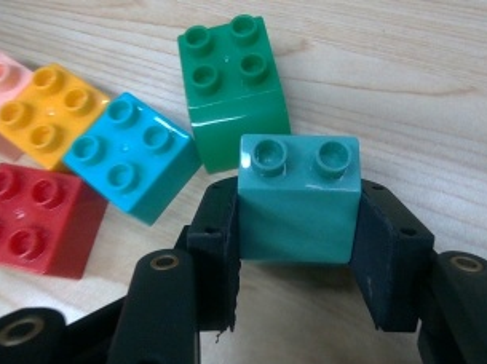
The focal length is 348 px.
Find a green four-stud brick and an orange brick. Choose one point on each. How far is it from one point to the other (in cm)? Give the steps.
Green four-stud brick: at (230, 83), depth ≈ 11.4 cm
Orange brick: at (50, 112), depth ≈ 11.9 cm
Difference across the image ≈ 6.3 cm
Depth difference = 11.9 − 11.4 = 0.5 cm
Total distance = √(difference across the image² + depth difference²) = √(6.3² + 0.5²) = 6.3 cm
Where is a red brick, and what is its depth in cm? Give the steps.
Position in the image: (29, 217)
Edge pixels: (21, 268), (45, 171)
Size in pixels = √((45 − 21)² + (268 − 171)²) = 100 px
Physical size ≈ 3.1 cm
Distance from the camera = focal length × physical size ÷ size in pixels = 348 × 3.1 ÷ 100 = 10.8 cm
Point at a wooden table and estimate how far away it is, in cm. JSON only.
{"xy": [483, 104], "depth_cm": 12.4}
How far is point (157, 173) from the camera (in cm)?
10.8
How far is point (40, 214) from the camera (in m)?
0.107
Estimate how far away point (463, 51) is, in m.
0.132
